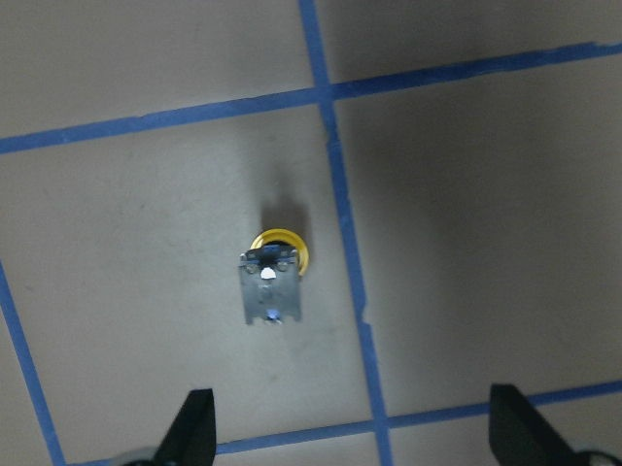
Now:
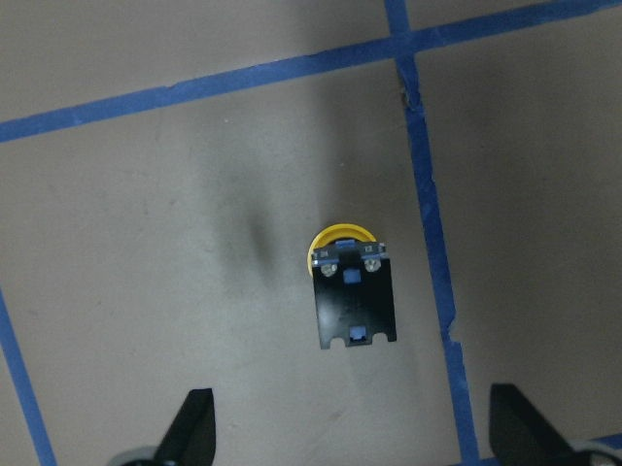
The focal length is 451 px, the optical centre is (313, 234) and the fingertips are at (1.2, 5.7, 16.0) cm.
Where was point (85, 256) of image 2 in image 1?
[73, 245]
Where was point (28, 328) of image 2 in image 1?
[25, 300]
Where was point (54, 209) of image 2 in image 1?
[50, 207]
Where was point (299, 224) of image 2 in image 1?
[243, 227]
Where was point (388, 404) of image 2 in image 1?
[318, 371]
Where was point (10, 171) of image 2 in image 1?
[14, 175]
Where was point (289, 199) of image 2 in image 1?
[235, 208]
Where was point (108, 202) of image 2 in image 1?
[90, 204]
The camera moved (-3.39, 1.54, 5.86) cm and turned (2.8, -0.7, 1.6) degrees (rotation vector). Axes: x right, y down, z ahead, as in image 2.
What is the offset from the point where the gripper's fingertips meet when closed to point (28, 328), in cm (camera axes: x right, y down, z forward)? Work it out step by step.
In image 1: (25, 300)
Lens distortion: small
With the camera's turn undone = (25, 300) rotated by (-2.8, 0.7, -1.6) degrees = (32, 330)
Shift in x = 32 - 28 = 4 px, too small to triangulate
Depth by eye ~ 24.1 cm
Right of the camera = (x - centre x) * depth / focal length = (28 - 313) * 24.1 / 451 = -15.2 cm
Down from the camera = (y - centre y) * depth / focal length = (328 - 234) * 24.1 / 451 = 5.0 cm
From the fingertips = (right, down, depth) - fingertips = (-15.2, 5.0, 24.1) - (1.2, 5.7, 16.0) = (-16.4, -0.7, 8.1) cm
If I closed now, would that point be between the fingertips? no
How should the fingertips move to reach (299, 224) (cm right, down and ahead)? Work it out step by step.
In image 1: (243, 227)
Lens distortion: small
With the camera's turn undone = (243, 227) rotated by (-2.8, 0.7, -1.6) degrees = (249, 251)
Shift in x = 249 - 299 = -50 px
Pixels from centre = 249 - 313 = -64 px
Depth = (focal length * move right - pixels from centre * move ahead) / shift = (451 * (-3.39) - (-64) * 5.86) / (-50) = (-1528.89 - (-375.04)) / (-50) = -1153.85 / (-50) = 23.1 cm
Right of the camera = (x - centre x) * depth / focal length = (299 - 313) * 23.1 / 451 = -0.7 cm
Down from the camera = (y - centre y) * depth / focal length = (224 - 234) * 23.1 / 451 = -0.5 cm
From the fingertips = (right, down, depth) - fingertips = (-0.7, -0.5, 23.1) - (1.2, 5.7, 16.0) = (-1.9, -6.2, 7.1) cm
If I closed now, would that point be between the fingertips? no
